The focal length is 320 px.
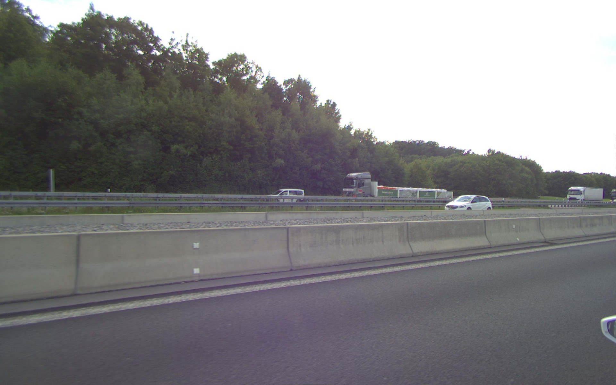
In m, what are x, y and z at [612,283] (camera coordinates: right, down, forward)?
(5.38, 1.51, 5.62)

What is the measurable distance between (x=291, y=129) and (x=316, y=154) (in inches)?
196

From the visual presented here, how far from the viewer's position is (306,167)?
4531 cm

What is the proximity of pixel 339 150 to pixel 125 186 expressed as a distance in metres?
28.4

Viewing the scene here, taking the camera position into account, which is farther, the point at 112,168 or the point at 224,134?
the point at 224,134

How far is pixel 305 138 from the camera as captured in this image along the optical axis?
154 feet

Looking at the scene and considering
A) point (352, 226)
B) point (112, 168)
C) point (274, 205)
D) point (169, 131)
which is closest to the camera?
point (352, 226)

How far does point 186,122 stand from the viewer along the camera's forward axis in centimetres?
3766

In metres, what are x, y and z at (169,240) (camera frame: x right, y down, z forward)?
(-2.40, 0.75, 5.39)

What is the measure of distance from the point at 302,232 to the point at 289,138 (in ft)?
127

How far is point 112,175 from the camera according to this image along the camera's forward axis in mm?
33034

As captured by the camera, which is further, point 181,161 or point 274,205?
point 181,161

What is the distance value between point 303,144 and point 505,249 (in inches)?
1561

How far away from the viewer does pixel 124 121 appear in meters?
35.0

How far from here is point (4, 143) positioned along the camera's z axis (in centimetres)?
2933

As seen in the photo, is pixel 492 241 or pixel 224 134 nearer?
pixel 492 241

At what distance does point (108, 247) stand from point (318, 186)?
136 feet

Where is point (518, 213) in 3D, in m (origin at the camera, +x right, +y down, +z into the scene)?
(9.13, 0.80, 13.82)

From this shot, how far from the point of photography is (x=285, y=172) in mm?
43711

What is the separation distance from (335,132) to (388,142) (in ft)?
50.2

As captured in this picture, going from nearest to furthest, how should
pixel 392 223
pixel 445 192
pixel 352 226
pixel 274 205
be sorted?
1. pixel 352 226
2. pixel 392 223
3. pixel 274 205
4. pixel 445 192

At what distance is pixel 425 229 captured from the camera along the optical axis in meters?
8.68

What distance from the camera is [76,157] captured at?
32.6 metres
